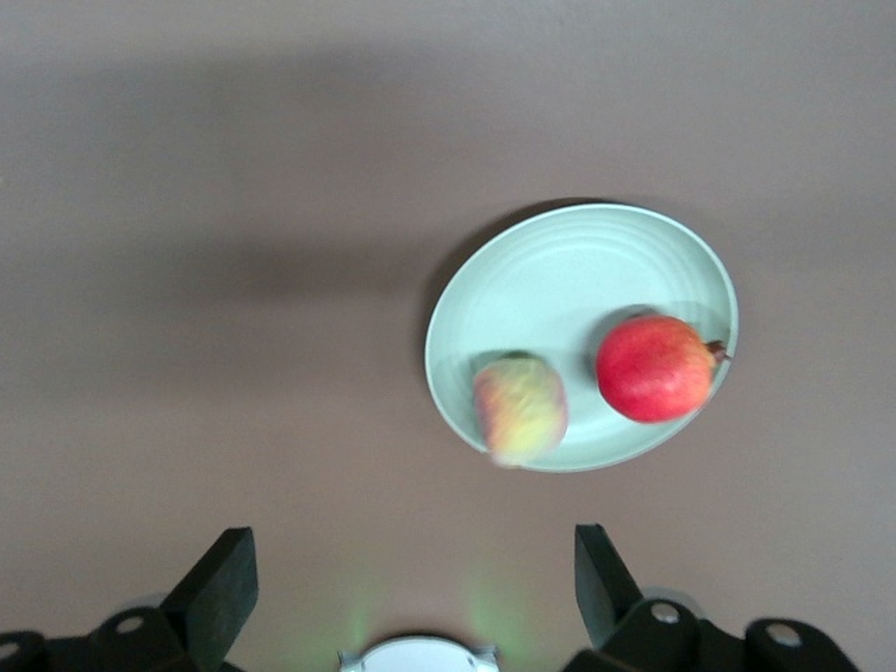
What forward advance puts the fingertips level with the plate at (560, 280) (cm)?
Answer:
22.8
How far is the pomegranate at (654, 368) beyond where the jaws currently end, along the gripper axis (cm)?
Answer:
18.1
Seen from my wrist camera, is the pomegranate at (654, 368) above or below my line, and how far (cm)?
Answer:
up by 1.9
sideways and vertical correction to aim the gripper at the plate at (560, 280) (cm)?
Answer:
right by 9.0 / up by 7.4
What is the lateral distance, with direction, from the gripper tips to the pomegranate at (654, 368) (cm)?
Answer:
right by 14.1
